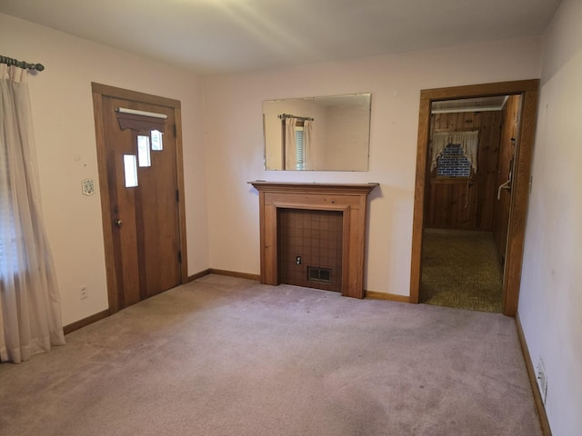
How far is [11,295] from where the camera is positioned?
245cm

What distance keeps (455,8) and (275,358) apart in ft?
8.68

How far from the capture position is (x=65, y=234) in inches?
115

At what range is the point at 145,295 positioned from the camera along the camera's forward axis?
3.71m

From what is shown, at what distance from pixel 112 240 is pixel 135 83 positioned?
4.86ft

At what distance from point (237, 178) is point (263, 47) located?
5.06ft

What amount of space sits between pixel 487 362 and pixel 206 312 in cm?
232

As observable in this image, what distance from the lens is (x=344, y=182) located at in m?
3.77

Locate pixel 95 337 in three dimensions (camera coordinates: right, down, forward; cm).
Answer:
(-156, 95, 290)

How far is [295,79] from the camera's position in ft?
12.6

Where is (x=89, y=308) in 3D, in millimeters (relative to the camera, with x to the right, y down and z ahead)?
(-1740, 781, 3146)

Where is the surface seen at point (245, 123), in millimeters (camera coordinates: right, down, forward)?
(-511, -1069, 4137)

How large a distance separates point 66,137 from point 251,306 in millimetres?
2131

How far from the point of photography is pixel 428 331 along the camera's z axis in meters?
3.00

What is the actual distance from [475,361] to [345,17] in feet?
8.39

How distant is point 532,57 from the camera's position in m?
2.94

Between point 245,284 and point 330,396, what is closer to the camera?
point 330,396

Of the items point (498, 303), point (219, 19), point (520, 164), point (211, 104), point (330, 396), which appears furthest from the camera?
point (211, 104)

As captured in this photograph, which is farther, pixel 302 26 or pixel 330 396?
pixel 302 26

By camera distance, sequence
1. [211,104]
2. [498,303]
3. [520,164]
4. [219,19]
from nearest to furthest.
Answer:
[219,19], [520,164], [498,303], [211,104]

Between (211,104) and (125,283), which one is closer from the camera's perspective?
(125,283)

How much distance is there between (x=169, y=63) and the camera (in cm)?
368

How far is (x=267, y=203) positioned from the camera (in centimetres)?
404
